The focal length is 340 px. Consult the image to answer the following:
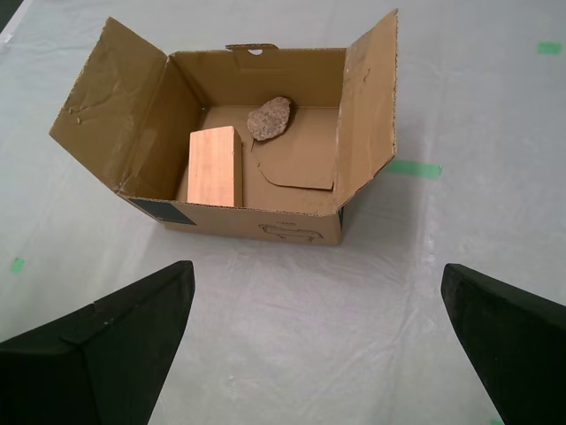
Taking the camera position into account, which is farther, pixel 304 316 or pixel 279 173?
pixel 279 173

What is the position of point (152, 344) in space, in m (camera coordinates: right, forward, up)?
(-0.032, 0.081, -0.031)

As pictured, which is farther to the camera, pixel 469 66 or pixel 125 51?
pixel 469 66

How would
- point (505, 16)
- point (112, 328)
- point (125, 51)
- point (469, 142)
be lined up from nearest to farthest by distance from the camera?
1. point (112, 328)
2. point (125, 51)
3. point (469, 142)
4. point (505, 16)

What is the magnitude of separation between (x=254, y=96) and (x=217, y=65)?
2.48 inches

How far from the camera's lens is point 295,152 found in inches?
17.45

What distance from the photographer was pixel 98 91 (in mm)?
345

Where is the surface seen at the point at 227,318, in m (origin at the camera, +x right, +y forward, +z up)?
(-0.067, 0.386, -0.117)

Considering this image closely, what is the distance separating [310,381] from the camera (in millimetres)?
346

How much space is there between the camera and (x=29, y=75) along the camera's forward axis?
0.621m

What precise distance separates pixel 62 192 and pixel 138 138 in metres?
0.206

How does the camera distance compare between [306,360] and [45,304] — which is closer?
[306,360]

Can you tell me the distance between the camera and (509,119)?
0.411 metres

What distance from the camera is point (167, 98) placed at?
16.85 inches

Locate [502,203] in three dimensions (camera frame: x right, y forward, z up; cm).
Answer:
(23.7, 37.5, 1.2)

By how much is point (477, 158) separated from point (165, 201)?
351mm

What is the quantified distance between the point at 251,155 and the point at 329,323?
0.759 ft

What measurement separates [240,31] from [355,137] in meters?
0.375

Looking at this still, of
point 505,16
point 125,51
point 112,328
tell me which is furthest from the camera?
point 505,16

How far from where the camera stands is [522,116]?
41.0 cm

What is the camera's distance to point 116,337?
0.219ft

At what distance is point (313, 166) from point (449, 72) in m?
0.225

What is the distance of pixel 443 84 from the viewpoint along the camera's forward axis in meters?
0.448
